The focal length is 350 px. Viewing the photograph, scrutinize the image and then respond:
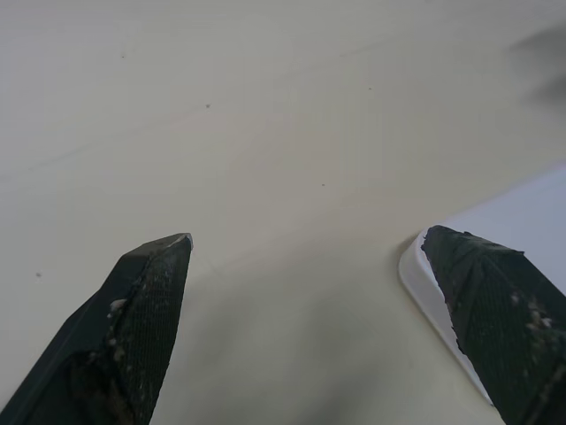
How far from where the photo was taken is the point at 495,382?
7.0 cm

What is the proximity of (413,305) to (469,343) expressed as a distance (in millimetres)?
87

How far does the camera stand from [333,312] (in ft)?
0.518

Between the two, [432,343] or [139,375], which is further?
[432,343]

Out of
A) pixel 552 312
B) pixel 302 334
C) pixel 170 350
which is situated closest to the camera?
pixel 552 312

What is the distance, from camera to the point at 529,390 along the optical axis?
0.204 ft

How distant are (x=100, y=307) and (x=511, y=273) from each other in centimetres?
8.0

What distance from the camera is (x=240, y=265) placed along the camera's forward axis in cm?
16.6

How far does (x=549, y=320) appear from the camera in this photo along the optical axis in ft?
0.194

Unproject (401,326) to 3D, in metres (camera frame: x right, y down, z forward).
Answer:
(0.053, 0.050, 0.156)

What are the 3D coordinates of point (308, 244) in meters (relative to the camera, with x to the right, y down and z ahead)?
(0.013, 0.016, 0.178)

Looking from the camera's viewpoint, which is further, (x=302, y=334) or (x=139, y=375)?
(x=302, y=334)

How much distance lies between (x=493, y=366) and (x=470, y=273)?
2.0 cm

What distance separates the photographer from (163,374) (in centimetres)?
7.9

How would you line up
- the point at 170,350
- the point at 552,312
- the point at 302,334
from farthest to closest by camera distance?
the point at 302,334 → the point at 170,350 → the point at 552,312

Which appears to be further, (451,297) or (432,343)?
(432,343)

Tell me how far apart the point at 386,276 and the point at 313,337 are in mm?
50

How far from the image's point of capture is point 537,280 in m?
0.067

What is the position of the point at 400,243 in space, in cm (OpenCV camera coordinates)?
(6.1, 1.6, 18.2)

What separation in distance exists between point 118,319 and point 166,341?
0.93 inches

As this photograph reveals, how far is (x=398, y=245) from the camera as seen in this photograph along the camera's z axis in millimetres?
182

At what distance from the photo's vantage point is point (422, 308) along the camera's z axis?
16.3cm

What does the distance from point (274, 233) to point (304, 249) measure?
18 millimetres
